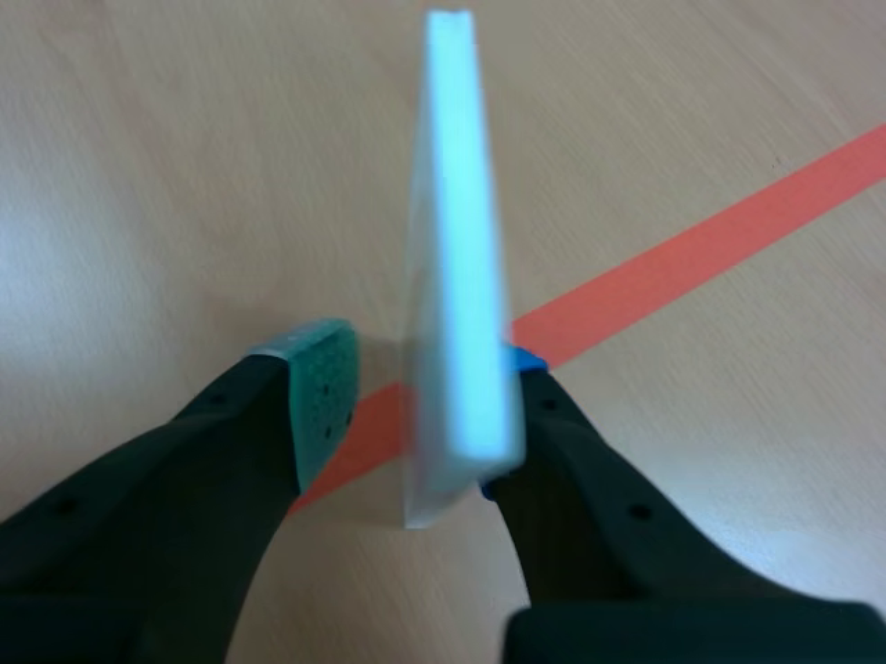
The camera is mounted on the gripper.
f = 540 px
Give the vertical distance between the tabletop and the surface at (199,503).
0.076m

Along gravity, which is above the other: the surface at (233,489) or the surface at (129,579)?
the surface at (129,579)

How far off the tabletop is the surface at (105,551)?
0.093m

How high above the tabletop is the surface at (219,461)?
0.074m

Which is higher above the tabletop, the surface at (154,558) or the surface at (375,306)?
the surface at (154,558)

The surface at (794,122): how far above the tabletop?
0.000m

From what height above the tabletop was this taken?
0.162m

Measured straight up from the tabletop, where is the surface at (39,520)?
0.094m

